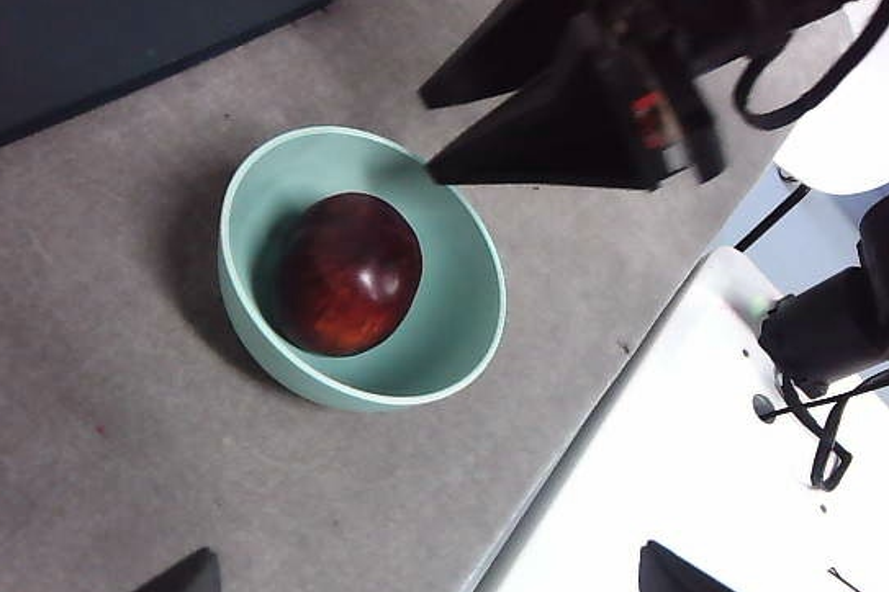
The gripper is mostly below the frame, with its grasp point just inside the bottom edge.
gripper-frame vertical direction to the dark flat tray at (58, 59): up
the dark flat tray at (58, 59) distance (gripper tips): 0.29 m
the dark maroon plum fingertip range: 0.18 m
